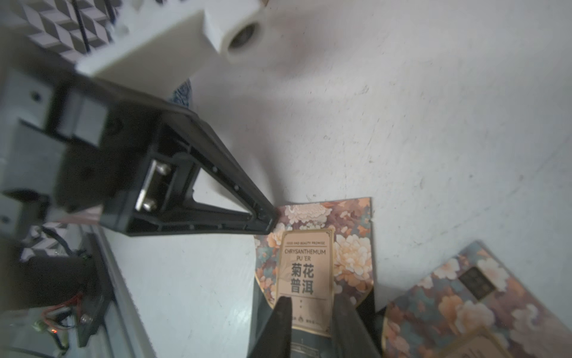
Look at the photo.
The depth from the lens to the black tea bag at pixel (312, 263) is 11 cm.
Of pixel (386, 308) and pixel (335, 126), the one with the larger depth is pixel (335, 126).
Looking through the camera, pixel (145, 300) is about 21 cm away.
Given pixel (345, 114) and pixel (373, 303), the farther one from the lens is pixel (345, 114).
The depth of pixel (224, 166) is 11 cm.
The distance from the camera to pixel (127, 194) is 9 cm.
